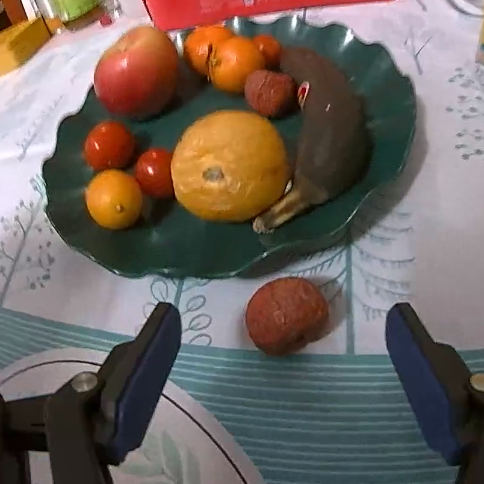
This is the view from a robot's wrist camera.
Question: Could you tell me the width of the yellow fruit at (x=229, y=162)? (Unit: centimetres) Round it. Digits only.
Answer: 5

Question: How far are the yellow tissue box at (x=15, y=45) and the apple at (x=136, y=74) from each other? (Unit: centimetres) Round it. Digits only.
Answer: 39

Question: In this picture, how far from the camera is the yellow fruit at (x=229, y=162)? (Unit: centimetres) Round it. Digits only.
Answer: 15

